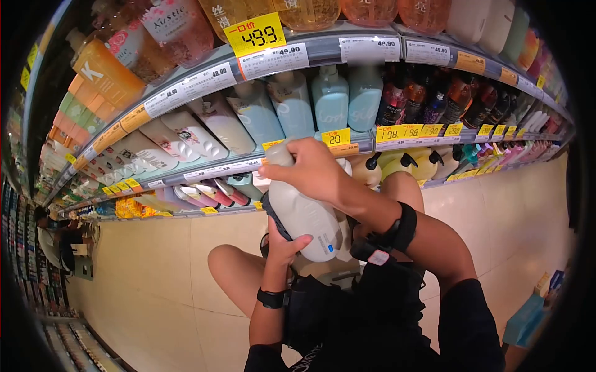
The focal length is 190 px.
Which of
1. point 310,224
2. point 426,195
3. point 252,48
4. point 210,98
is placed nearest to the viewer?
point 252,48

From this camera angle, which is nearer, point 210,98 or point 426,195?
point 210,98

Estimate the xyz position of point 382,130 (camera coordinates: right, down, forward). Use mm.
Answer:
(231, -135, 421)

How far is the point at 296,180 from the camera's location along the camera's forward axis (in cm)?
22.7

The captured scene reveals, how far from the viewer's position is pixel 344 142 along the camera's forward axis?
45.7cm

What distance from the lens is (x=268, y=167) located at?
253 mm

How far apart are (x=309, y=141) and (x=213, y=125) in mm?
250

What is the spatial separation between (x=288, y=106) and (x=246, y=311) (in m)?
0.475

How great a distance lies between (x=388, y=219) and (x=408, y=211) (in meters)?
0.032

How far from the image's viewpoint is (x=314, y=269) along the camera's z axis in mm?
833

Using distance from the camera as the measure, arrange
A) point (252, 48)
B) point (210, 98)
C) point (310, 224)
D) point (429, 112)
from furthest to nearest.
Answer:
point (429, 112) > point (210, 98) > point (310, 224) > point (252, 48)

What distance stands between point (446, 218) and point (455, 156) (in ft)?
1.731

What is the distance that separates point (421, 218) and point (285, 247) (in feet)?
0.695

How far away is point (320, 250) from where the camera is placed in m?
0.314

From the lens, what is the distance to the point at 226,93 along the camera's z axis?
1.120 ft

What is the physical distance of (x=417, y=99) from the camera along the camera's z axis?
354 mm

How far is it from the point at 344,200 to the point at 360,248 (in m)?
0.083

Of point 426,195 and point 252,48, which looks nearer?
point 252,48

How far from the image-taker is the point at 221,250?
1.380ft

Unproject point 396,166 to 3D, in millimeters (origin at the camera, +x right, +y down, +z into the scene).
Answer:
(369, -63, 587)

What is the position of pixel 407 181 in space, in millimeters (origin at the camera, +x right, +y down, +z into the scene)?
(273, -8, 382)

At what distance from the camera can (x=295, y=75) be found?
0.315 m
